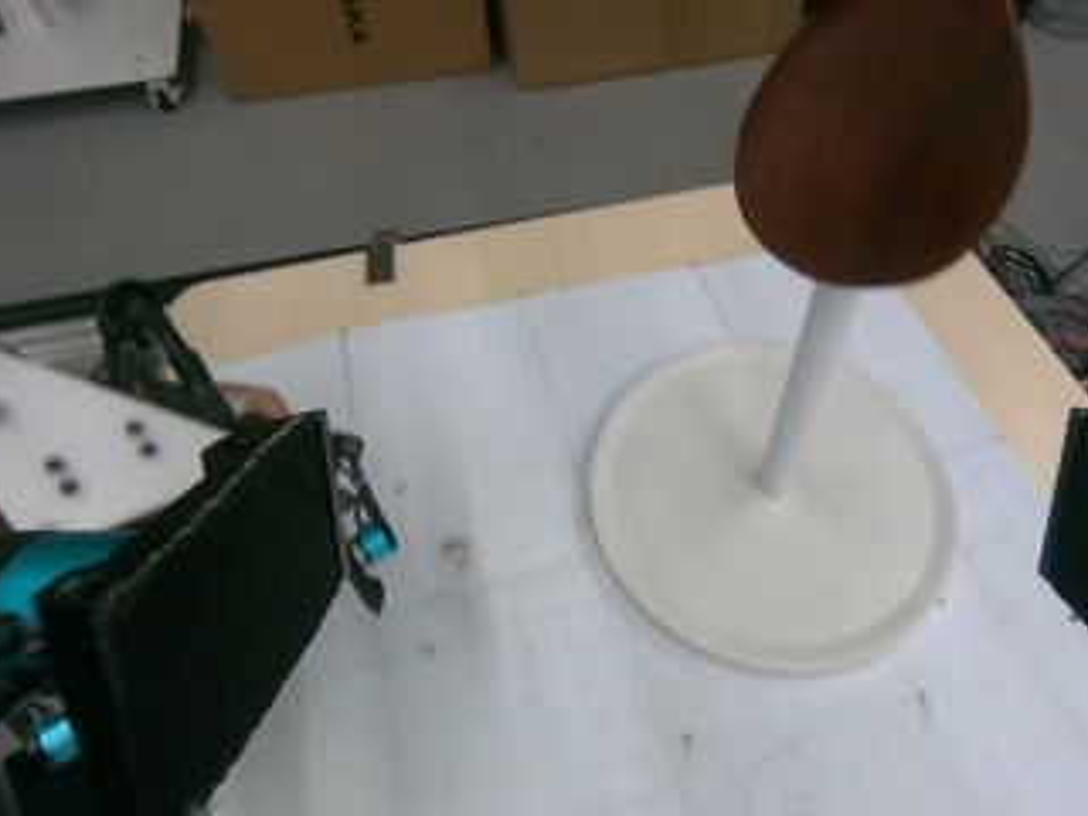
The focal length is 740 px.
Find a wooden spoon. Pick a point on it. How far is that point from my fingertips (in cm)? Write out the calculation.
Where the fingertips would meet: at (669, 450), depth ≈ 11.2 cm
Wooden spoon: at (885, 127), depth ≈ 20.3 cm
Ahead = object depth − fingertip depth = 20.3 − 11.2 = 9.1 cm
Right of the fingertips ≈ 6.7 cm
Down from the fingertips ≈ -8.4 cm
Distance = √(ahead² + right² + down²) = √(9.1² + 6.7² + (-8.4)²) = 14.1 cm
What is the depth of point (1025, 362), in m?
0.509
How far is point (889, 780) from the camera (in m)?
0.341
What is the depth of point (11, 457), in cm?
19.9
